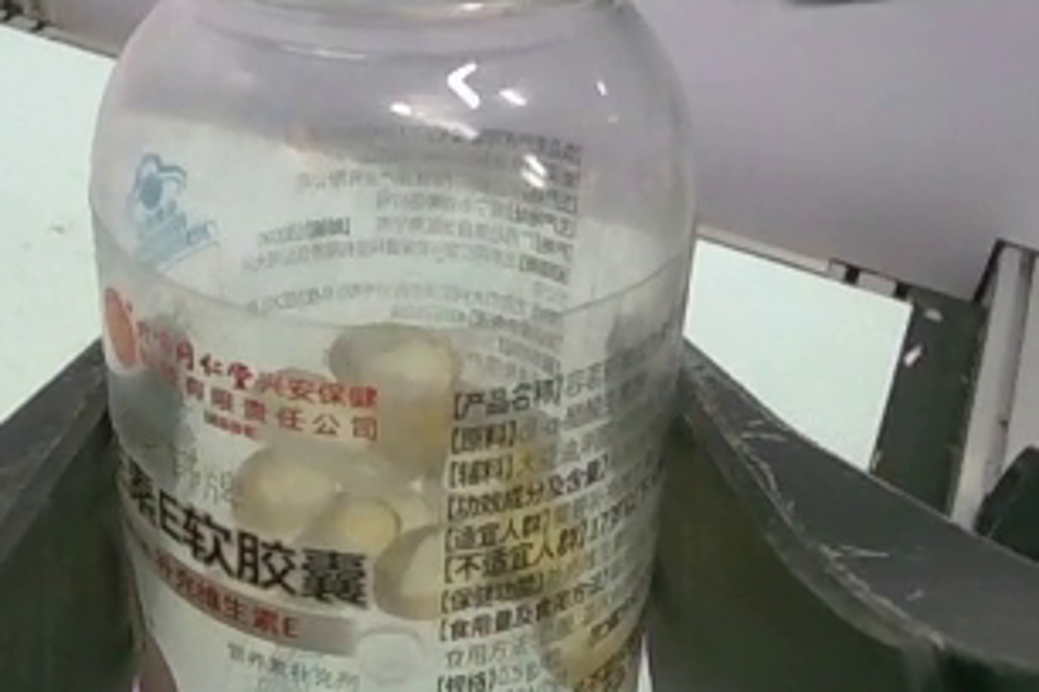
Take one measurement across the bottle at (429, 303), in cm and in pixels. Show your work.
True span ≈ 5.1 cm
Endpoints: (106, 321), (685, 289)
Span in pixels = √((685 − 106)² + (321 − 289)²) = 580 px
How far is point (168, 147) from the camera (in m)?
0.108
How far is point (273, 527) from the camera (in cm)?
11.1
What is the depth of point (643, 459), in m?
0.122
